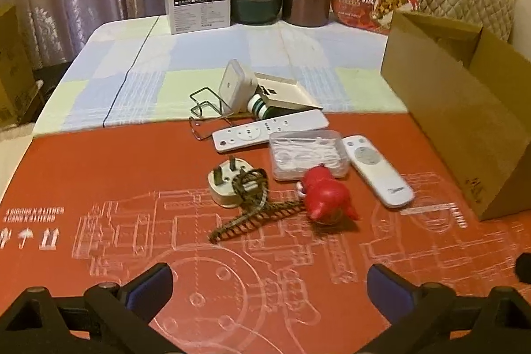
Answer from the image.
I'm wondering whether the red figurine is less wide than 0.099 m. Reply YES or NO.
YES
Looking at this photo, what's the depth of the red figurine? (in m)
roughly 0.30 m
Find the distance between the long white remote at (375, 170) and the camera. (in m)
roughly 0.37 m
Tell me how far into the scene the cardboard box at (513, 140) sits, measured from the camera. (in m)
roughly 0.27 m
